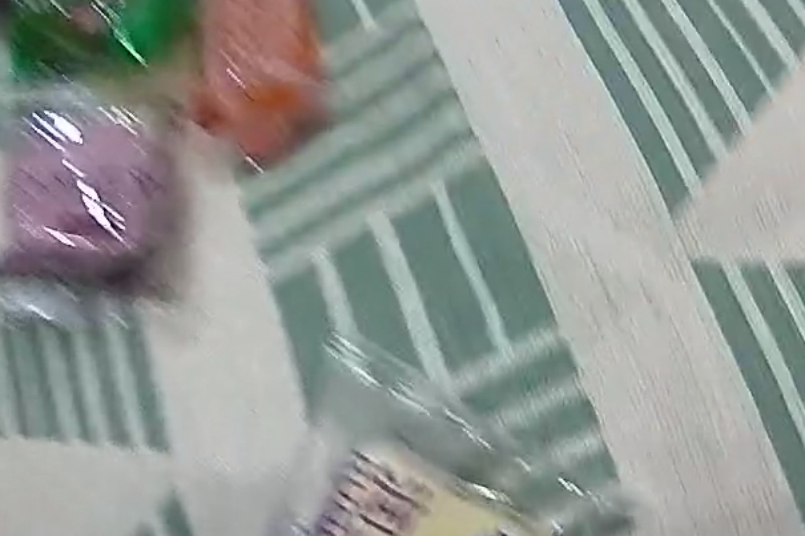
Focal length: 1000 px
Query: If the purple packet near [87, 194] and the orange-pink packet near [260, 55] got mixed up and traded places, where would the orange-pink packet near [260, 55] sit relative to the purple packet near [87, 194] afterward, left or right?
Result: Left.
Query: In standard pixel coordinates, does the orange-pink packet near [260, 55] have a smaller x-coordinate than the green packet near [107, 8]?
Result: No.
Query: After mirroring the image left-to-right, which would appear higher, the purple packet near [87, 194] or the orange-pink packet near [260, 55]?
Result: The orange-pink packet.
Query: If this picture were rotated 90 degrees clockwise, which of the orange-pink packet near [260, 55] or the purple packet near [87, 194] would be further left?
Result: The purple packet.
